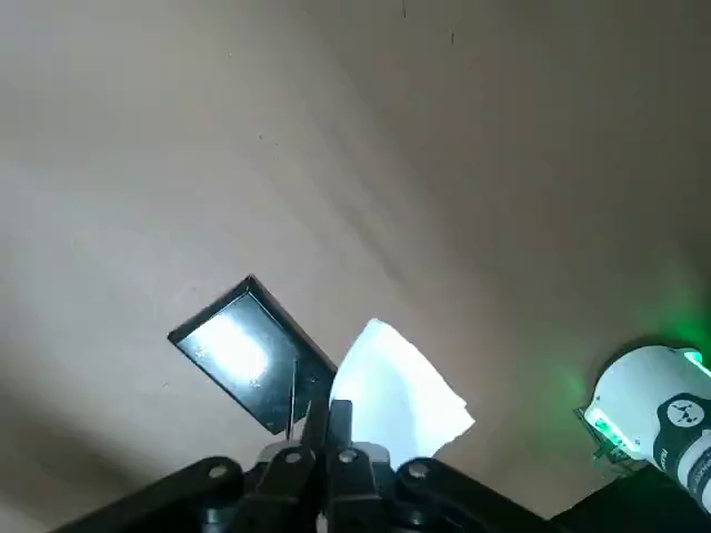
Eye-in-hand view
Estimate the distance from the camera to the white filter paper located at (398, 390). I need it in centimetres. Just the number.
17.2
Tell me the distance between the camera and the surface at (483, 77). I need it in centimetres. Just the number.
45.9
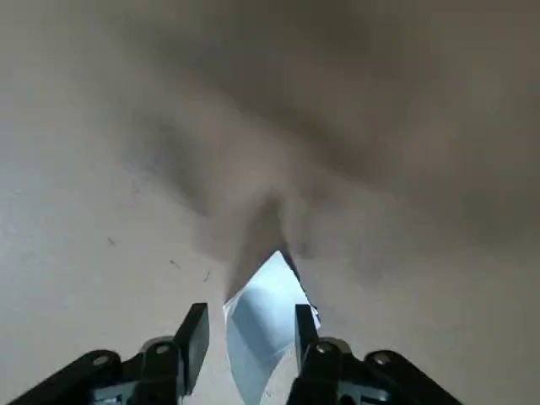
Estimate the distance from the camera to the surface at (45, 168). I need it in centimetres. Just the number.
16.6
Tell me the distance between the camera and the surface at (223, 375). I need it in centimetres. Just the number.
19.9
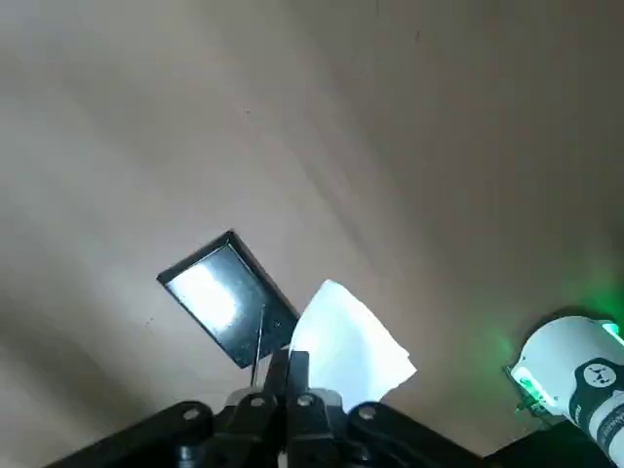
Estimate the distance from the camera to the opaque white folded filter paper located at (348, 345). I need it in centimetres. Just the number.
17.2
Tell me the distance between the camera and the surface at (424, 249). I need it in centimetres. Just the number.
56.6
